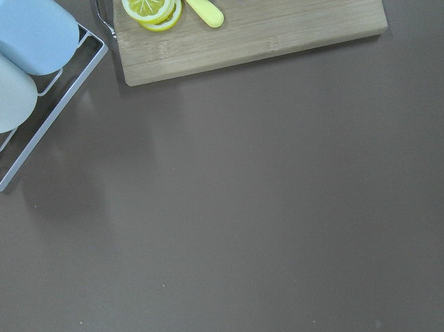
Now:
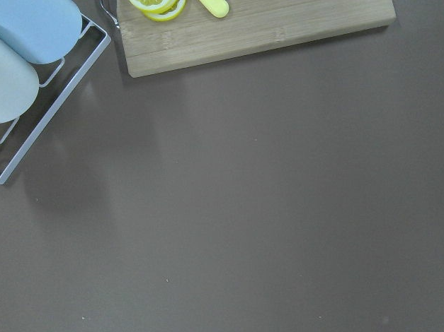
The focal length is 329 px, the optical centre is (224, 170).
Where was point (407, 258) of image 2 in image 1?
[399, 263]
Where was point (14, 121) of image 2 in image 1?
[13, 130]
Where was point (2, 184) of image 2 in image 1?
[2, 190]
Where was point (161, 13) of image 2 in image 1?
[156, 23]
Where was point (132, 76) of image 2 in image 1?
[129, 85]
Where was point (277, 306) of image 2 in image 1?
[272, 310]
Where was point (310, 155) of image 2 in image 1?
[304, 162]
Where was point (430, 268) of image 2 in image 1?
[422, 273]
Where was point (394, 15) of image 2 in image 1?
[385, 25]
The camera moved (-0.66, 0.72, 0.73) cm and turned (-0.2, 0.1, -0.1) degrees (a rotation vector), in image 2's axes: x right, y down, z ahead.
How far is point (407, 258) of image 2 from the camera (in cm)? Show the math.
Match in image 1: (399, 263)
Lens distortion: small
With the camera's turn undone = (399, 263) rotated by (0.2, -0.1, 0.1) degrees = (398, 262)
Shift in x = 398 - 407 = -9 px, too small to triangulate
Estimated depth ≈ 39.4 cm
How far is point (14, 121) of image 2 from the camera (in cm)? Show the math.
Match in image 1: (13, 130)
Lens distortion: small
With the camera's turn undone = (13, 130) rotated by (0.2, -0.1, 0.1) degrees = (12, 128)
Shift in y = 128 - 121 = 7 px, too small to triangulate
Estimated depth ≈ 39.1 cm
